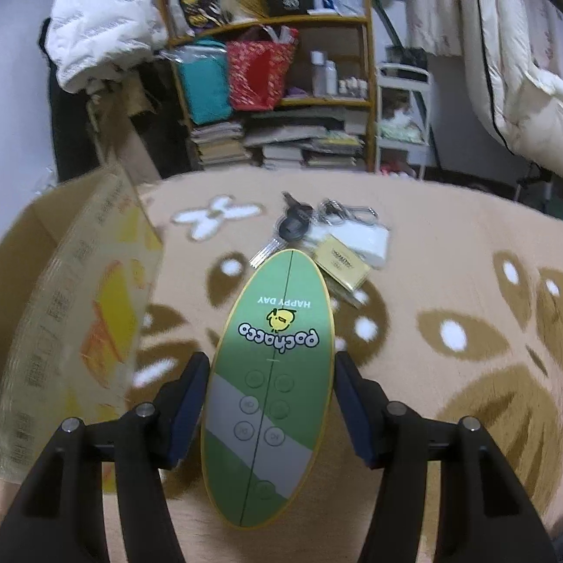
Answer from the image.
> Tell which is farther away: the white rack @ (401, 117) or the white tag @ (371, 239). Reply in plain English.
When the white rack @ (401, 117) and the white tag @ (371, 239) are compared by camera distance, the farther is the white rack.
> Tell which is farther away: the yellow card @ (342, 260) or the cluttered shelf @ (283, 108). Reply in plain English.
When the yellow card @ (342, 260) and the cluttered shelf @ (283, 108) are compared by camera distance, the farther is the cluttered shelf.
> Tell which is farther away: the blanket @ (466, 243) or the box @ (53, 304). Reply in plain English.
When the blanket @ (466, 243) and the box @ (53, 304) are compared by camera distance, the farther is the blanket.
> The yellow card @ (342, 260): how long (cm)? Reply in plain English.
The object referred to as the yellow card @ (342, 260) is roughly 5.1 cm long.
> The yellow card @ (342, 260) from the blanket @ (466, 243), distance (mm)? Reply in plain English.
The yellow card @ (342, 260) and the blanket @ (466, 243) are 155 mm apart.
